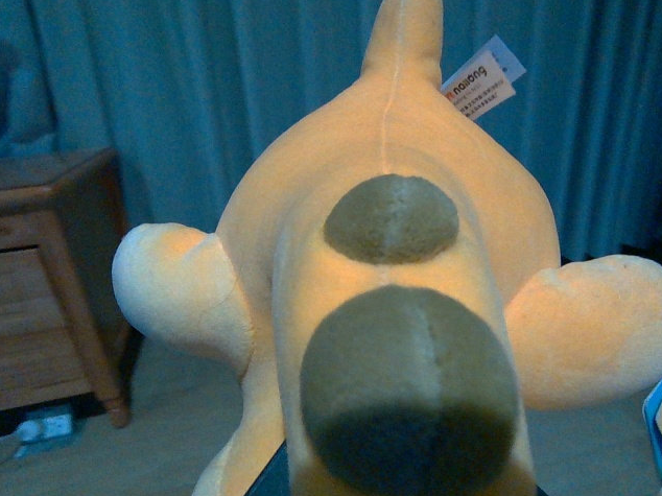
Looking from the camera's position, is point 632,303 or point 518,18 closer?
point 632,303

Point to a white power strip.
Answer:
[41, 425]

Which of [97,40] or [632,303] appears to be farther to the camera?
[97,40]

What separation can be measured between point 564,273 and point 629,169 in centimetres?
124.9

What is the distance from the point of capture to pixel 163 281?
0.408ft

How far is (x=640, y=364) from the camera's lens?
0.098 m

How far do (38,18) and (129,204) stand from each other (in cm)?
40.9

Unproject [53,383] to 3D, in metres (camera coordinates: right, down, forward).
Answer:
(-0.499, 0.244, 0.739)

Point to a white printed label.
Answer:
[480, 79]

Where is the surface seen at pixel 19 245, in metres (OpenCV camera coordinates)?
(-0.479, -0.003, 0.634)

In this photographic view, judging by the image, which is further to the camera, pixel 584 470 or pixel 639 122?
pixel 639 122

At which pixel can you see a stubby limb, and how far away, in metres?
(174, 280), 0.123 metres

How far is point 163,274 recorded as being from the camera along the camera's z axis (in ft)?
0.411

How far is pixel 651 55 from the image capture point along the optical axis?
97.1 centimetres

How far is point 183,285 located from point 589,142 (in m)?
1.223

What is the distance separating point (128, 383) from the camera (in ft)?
3.033

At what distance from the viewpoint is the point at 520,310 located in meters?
0.113

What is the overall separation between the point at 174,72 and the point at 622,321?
99.9 centimetres

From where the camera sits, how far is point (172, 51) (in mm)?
899

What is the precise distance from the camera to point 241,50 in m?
0.915
